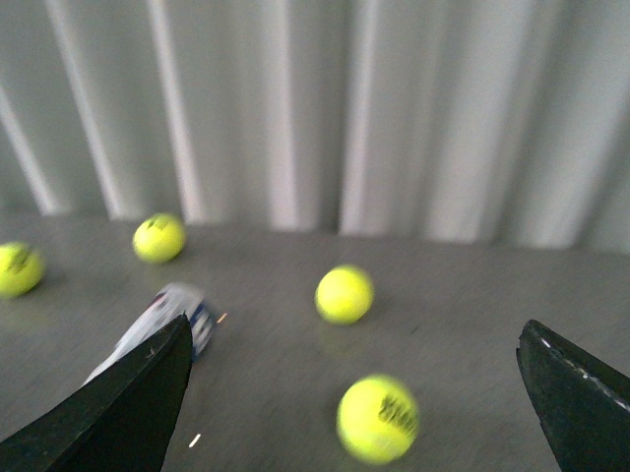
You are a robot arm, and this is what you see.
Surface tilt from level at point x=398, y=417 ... 45°
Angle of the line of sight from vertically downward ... 60°
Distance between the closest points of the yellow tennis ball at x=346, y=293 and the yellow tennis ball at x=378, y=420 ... 13.3cm
